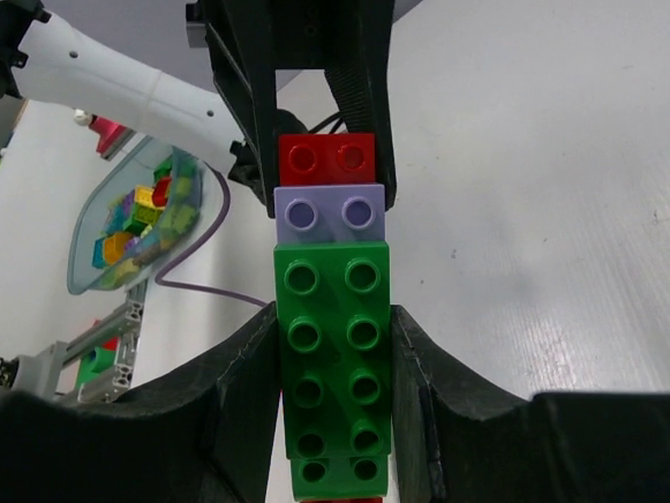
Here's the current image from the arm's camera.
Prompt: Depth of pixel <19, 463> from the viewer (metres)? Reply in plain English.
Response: The depth is 0.037 m.

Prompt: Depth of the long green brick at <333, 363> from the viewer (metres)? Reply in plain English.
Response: The depth is 0.130 m.

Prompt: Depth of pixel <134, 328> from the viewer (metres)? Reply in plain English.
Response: The depth is 0.818 m.

